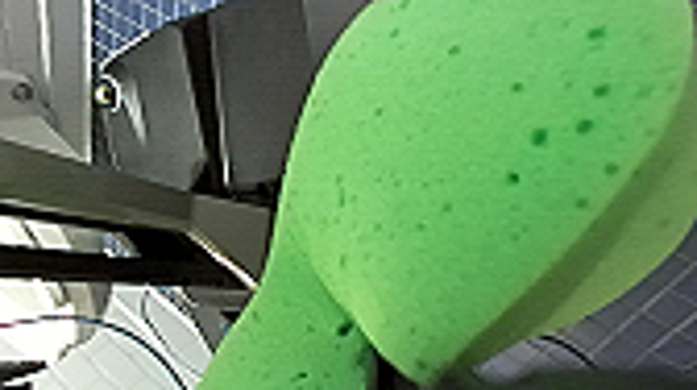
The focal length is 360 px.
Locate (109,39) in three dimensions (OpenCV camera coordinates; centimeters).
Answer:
(-61.8, -43.0, 97.2)

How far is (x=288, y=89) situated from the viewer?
438 millimetres

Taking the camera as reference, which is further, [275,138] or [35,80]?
[35,80]

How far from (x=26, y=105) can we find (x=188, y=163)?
773 millimetres

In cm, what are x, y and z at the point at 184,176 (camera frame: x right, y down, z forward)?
(-22.0, -3.1, 51.8)

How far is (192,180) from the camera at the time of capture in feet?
1.67

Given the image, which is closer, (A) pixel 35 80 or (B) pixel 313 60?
(B) pixel 313 60

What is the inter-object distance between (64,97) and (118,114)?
0.66 metres

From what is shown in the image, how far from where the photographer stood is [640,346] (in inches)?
23.16

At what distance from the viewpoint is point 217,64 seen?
0.50 meters

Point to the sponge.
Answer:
(466,176)

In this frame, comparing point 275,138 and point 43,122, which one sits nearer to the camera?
point 275,138

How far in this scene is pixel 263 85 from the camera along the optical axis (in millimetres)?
459

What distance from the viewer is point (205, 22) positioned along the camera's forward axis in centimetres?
49.5

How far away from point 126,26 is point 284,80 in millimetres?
742

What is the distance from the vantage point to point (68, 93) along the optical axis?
1.04 meters

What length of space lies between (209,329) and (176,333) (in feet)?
2.36

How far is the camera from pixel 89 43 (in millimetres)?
1020
